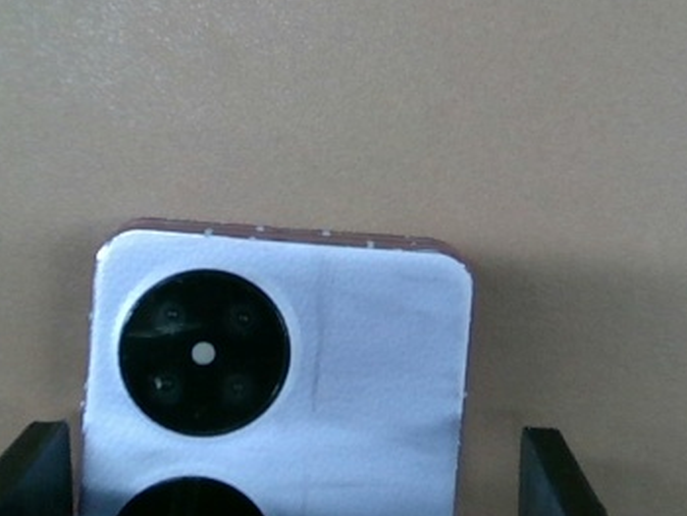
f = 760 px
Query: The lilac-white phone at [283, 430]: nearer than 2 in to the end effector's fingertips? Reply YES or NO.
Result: YES
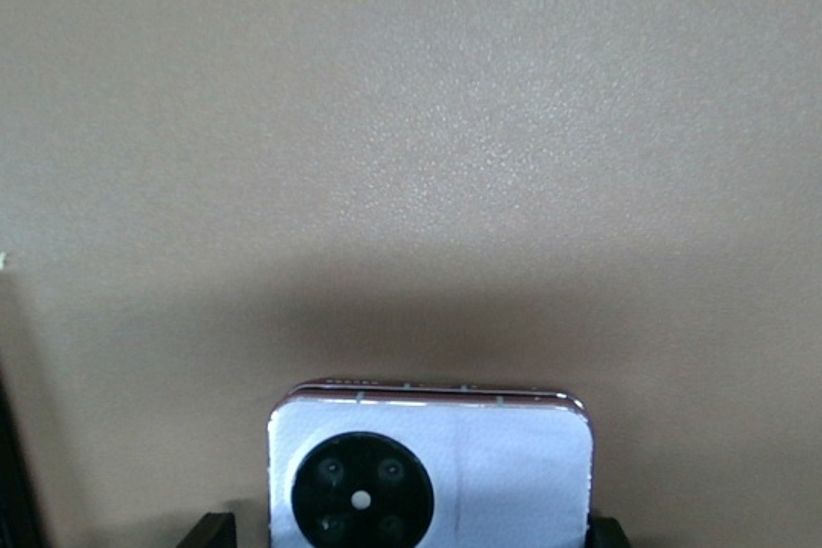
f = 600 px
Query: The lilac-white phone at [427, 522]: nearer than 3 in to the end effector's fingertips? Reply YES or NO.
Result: YES
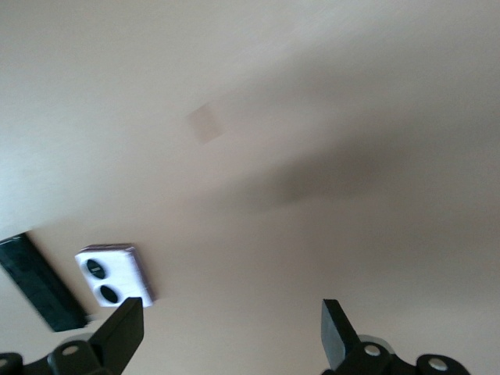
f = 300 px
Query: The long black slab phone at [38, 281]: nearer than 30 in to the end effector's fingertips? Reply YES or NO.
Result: YES
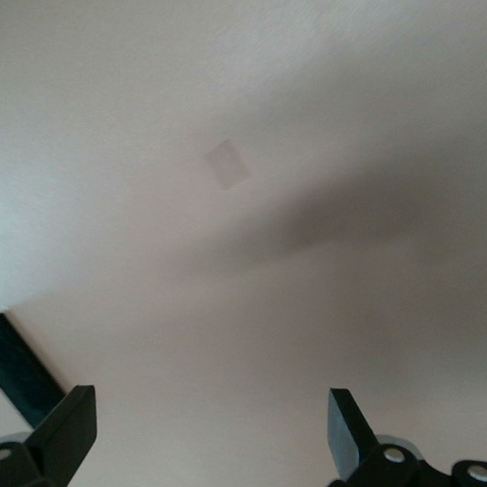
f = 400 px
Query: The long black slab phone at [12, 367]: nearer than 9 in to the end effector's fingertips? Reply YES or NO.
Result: NO
